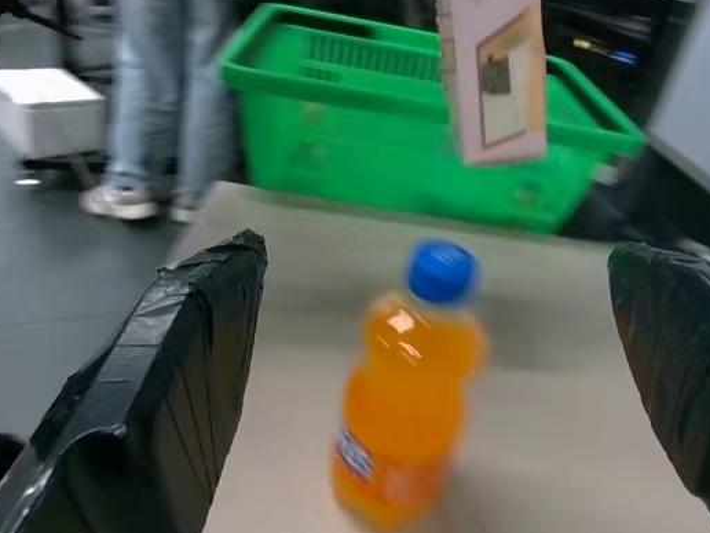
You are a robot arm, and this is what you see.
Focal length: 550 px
Operator: Estimate the distance between the camera and the orange-drink bottle seen at (403,422). Give it in centimetres.
Robot: roughly 24.4 centimeters
Operator: Before the grasp: does the blue cap seen at (443,270) fit within a 6.1 centimeters grip aperture? (Y/N)
Robot: Y
